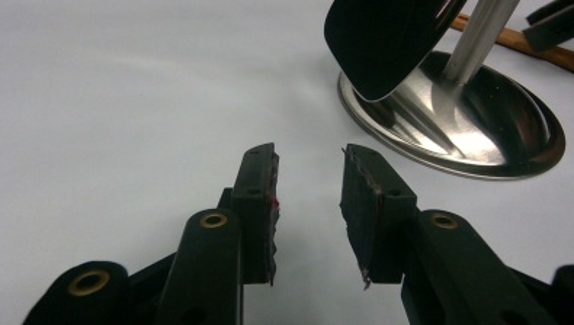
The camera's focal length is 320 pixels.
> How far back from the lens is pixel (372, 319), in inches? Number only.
4.6
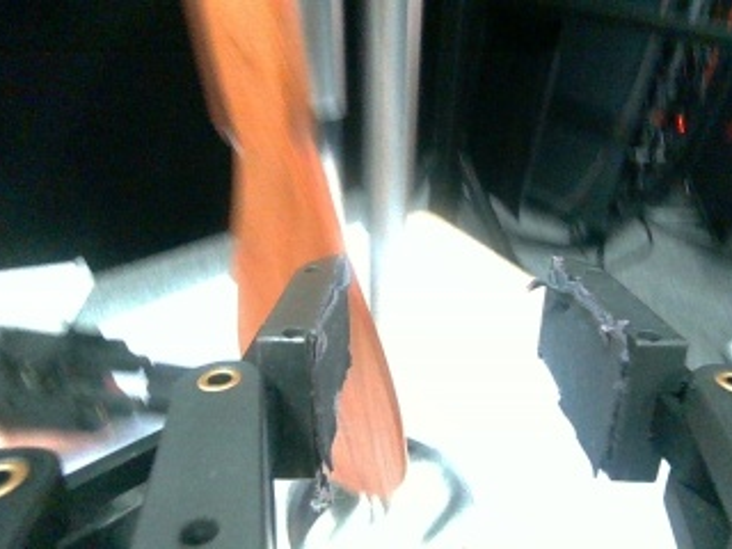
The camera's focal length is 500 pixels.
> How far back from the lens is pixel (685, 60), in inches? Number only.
64.5
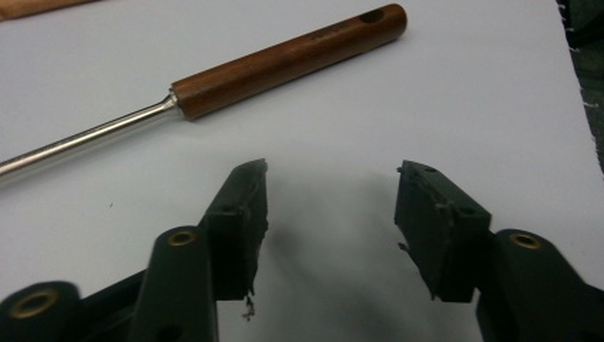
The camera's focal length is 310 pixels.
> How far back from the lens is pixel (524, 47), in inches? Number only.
6.9
